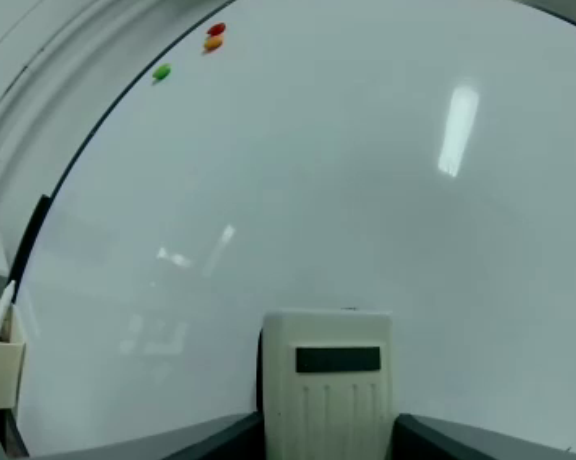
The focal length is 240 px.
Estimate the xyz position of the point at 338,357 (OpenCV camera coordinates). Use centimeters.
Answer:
(1.6, 4.4, 7.5)

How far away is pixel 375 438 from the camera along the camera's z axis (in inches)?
2.47

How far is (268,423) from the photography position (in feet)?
0.22

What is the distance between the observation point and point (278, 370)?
7.4cm

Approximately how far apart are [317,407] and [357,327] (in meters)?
0.03

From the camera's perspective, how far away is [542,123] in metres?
0.15

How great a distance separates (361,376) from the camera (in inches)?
2.82

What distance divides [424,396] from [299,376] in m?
0.07

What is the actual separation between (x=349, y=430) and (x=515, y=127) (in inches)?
9.68

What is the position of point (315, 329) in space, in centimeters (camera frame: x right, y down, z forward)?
(0.9, 3.5, 8.1)

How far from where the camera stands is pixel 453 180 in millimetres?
135

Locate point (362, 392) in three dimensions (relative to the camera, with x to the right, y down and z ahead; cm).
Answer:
(2.4, 5.6, 6.9)

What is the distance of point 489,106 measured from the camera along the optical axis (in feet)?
0.53

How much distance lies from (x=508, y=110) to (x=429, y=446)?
0.833 feet

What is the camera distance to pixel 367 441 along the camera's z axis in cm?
6.2

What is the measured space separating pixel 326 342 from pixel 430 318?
0.212ft

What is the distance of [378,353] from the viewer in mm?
77
